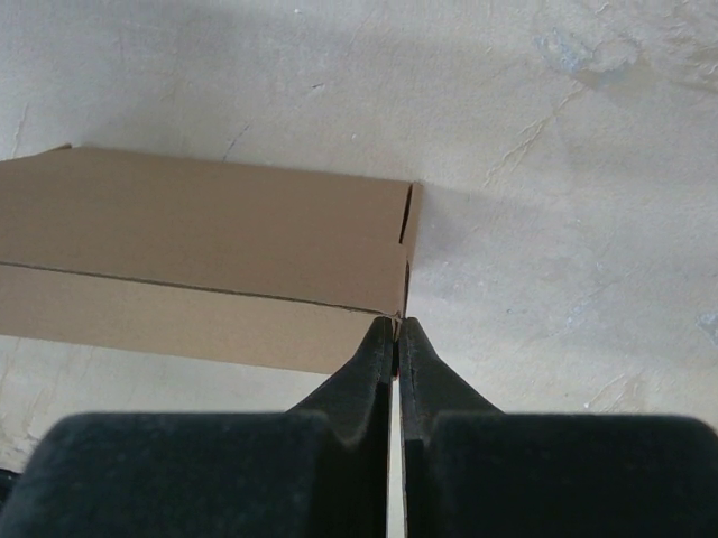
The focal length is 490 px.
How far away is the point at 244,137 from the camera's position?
251 mm

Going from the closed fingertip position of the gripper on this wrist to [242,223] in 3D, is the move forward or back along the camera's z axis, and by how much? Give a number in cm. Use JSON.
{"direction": "forward", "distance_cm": 4.2}

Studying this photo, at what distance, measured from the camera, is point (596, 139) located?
223 millimetres

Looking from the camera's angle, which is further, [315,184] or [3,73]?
[3,73]

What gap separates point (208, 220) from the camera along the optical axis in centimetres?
19.1

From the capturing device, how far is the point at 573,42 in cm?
21.0

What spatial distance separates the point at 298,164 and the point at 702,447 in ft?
0.776

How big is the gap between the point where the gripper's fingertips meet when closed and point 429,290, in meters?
0.121

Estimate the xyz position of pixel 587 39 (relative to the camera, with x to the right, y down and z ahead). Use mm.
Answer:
(101, -102, 209)

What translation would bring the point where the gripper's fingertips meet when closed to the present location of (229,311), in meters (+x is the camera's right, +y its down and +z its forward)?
(-0.052, -0.004, 0.010)

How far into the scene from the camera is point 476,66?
22.1 cm

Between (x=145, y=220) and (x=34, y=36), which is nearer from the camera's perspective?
(x=145, y=220)

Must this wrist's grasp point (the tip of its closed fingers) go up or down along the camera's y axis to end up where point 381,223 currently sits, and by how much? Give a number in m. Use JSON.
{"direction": "up", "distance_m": 0.036}

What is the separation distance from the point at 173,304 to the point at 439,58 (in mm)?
157

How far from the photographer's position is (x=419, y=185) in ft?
0.803

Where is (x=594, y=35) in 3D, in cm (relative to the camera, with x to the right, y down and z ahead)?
(10.4, -10.4, 20.7)

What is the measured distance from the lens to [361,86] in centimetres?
23.2

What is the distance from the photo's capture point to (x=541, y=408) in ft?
0.935

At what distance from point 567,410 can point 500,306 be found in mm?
83

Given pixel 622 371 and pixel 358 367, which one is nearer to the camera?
pixel 358 367

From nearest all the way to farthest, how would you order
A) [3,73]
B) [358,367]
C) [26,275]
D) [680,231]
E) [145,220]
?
[358,367], [26,275], [145,220], [680,231], [3,73]

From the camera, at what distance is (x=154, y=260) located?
163 mm

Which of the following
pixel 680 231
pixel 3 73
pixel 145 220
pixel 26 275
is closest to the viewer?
pixel 26 275

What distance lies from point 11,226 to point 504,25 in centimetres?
20.9

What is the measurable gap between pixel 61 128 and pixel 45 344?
14.2cm

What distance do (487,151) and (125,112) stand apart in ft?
0.599

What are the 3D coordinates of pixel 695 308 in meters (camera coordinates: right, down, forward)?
(0.181, 0.021, 0.246)
